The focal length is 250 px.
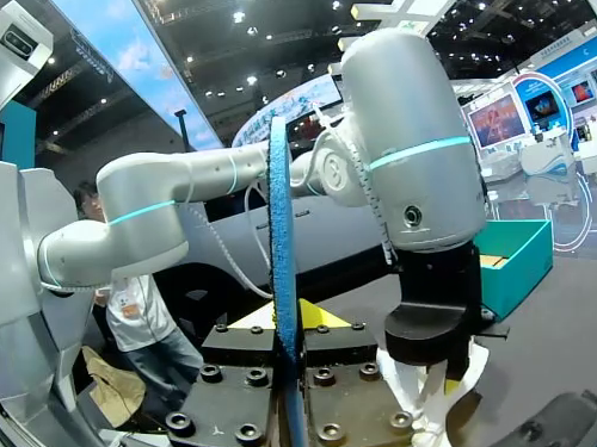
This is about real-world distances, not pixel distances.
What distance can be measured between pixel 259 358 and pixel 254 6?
5.648 m

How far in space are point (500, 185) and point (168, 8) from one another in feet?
27.491

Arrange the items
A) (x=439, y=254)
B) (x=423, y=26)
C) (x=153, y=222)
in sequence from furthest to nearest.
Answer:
(x=423, y=26), (x=153, y=222), (x=439, y=254)

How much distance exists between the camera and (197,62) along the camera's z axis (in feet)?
15.000

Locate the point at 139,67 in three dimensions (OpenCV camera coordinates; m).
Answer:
(-3.437, -3.350, 3.894)

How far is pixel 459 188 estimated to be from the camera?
0.158m

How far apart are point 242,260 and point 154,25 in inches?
189.23

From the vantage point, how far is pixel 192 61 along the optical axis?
14.716ft

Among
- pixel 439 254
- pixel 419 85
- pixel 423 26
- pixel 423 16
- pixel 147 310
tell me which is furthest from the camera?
pixel 423 26

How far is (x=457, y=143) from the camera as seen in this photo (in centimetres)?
15.6

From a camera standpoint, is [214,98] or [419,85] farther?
[214,98]

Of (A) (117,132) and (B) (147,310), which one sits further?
(A) (117,132)

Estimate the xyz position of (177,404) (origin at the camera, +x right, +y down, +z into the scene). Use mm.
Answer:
(-703, 1098, 1094)

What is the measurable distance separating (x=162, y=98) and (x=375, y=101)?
6465 millimetres

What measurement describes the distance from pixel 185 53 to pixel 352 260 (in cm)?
530.5

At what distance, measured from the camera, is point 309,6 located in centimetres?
388.3

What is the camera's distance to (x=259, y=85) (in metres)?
5.918

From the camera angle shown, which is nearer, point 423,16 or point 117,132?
point 423,16

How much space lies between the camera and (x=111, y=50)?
3178 millimetres

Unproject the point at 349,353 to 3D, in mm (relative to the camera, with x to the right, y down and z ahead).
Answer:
(17, 44, 76)

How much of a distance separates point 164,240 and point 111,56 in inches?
230.61

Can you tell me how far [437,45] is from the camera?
5.408 metres

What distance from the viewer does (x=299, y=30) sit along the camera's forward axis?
4.542m
